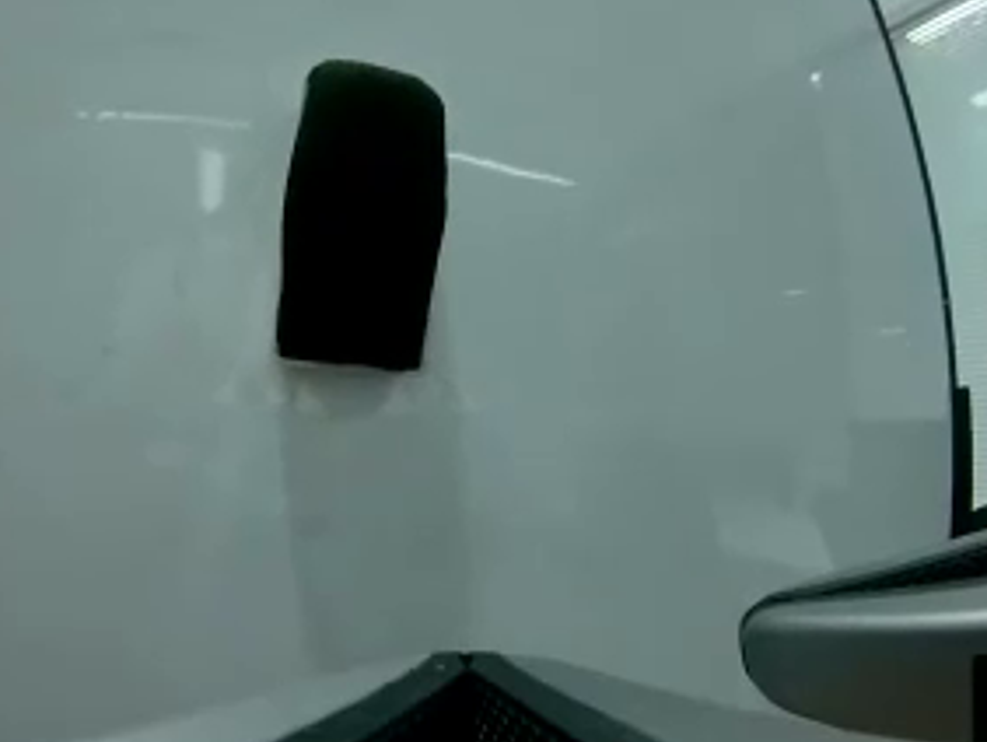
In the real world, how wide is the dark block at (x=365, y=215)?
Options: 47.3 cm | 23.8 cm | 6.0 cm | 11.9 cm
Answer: 6.0 cm
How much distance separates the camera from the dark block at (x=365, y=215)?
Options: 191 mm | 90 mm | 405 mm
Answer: 191 mm
